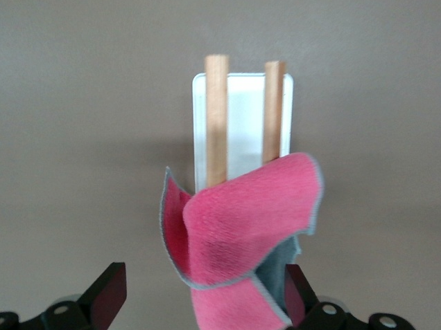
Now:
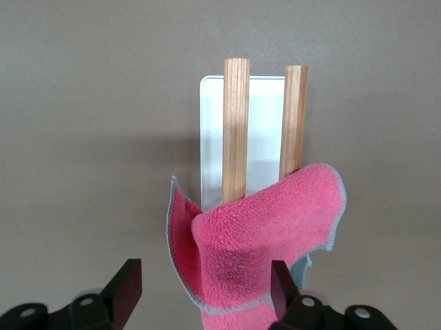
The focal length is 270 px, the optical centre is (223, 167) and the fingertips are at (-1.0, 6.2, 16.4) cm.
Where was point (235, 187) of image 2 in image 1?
[217, 172]
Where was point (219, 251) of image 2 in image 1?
[203, 231]
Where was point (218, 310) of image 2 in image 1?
[203, 286]
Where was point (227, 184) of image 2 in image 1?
[210, 169]
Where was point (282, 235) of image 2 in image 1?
[263, 218]
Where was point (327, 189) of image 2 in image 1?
[304, 175]
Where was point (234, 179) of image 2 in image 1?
[216, 165]
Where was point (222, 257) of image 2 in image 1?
[206, 236]
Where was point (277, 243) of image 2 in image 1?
[258, 225]
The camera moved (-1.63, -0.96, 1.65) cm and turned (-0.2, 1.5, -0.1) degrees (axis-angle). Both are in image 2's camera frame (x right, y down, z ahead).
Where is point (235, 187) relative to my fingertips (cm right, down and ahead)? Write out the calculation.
Same point in image 1: (217, 172)
Lens distortion: small
With the camera's turn undone = (217, 172) rotated by (0.2, -1.5, 0.1) degrees = (210, 171)
Shift in x = 210 − 235 = -25 px
Pixels from centre = 210 − 223 = -13 px
Depth = (focal length × move right − pixels from centre × move ahead) / shift = (270 × (-1.63) − (-13) × 1.65) / (-25) = (-440.1 − (-21.45)) / (-25) = -418.65 / (-25) = 16.7 cm
Right of the camera = (x − centre x) × depth / focal length = (235 − 223) × 16.7 / 270 = 0.7 cm
Down from the camera = (y − centre y) × depth / focal length = (187 − 167) × 16.7 / 270 = 1.2 cm
Offset = (right, down, depth) − fingertips = (0.7, 1.2, 16.7) − (-1.0, 6.2, 16.4) = (1.7, -5.0, 0.3) cm
If I closed now, would that point be between the fingertips? no
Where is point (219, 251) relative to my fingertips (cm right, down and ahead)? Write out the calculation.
Same point in image 1: (203, 231)
Lens distortion: small
With the camera's turn undone = (203, 231) rotated by (0.2, -1.5, 0.1) degrees = (196, 230)
Shift in x = 196 − 219 = -23 px
Pixels from centre = 196 − 223 = -27 px
Depth = (focal length × move right − pixels from centre × move ahead) / shift = (270 × (-1.63) − (-27) × 1.65) / (-23) = (-440.1 − (-44.55)) / (-23) = -395.55 / (-23) = 17.2 cm
Right of the camera = (x − centre x) × depth / focal length = (219 − 223) × 17.2 / 270 = -0.3 cm
Down from the camera = (y − centre y) × depth / focal length = (251 − 167) × 17.2 / 270 = 5.4 cm
Offset = (right, down, depth) − fingertips = (-0.3, 5.4, 17.2) − (-1.0, 6.2, 16.4) = (0.7, -0.8, 0.8) cm
If I closed now, would that point be between the fingertips? maybe
